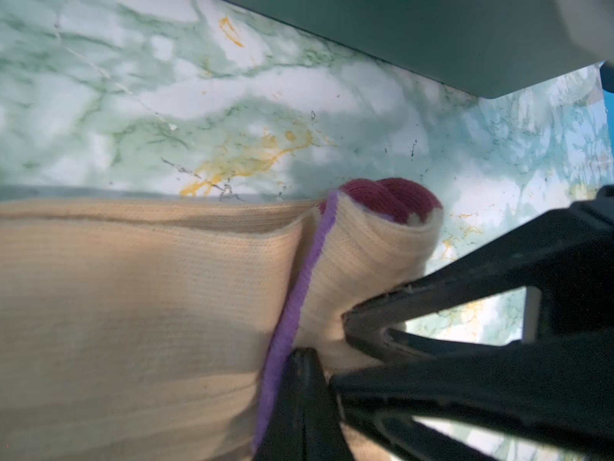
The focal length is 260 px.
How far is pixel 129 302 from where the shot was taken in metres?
0.074

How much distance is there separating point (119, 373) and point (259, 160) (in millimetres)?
79

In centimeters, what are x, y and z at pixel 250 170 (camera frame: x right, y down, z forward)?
(-2.3, -2.3, 10.3)

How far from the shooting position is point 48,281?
6.5 centimetres

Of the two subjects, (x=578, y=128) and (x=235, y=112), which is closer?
(x=235, y=112)

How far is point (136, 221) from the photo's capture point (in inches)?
3.00

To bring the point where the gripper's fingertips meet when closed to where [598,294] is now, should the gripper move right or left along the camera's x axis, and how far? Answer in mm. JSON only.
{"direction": "right", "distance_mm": 83}

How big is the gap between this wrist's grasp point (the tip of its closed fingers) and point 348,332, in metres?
0.021

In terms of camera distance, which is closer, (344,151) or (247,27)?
(247,27)

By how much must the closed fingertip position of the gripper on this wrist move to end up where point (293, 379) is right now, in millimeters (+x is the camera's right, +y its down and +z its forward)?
(-1, -4, -19)

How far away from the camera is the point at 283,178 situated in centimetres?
11.1

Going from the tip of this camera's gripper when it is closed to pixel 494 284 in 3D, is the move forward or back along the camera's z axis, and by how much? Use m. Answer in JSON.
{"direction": "back", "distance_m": 0.019}

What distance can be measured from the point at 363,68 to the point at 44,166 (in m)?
0.143

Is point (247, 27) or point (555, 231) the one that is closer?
point (555, 231)

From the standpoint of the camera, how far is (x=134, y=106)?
0.082 metres

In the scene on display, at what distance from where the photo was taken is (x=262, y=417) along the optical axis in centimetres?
9.3

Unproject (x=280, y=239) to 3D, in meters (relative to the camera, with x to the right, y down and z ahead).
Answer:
(-0.009, 0.002, 0.087)

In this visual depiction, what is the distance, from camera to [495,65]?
0.155m

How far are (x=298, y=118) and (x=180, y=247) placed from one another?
74 mm

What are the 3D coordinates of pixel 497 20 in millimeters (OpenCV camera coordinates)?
(88, -91, 116)

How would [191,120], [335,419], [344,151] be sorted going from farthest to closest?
[344,151] → [191,120] → [335,419]

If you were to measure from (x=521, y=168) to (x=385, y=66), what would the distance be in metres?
0.184

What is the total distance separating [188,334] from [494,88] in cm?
23.9

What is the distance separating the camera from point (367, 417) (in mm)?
77

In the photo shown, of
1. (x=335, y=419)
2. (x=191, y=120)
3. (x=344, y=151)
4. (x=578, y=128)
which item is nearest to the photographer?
(x=335, y=419)

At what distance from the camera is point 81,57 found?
7.5 cm

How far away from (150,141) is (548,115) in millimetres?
402
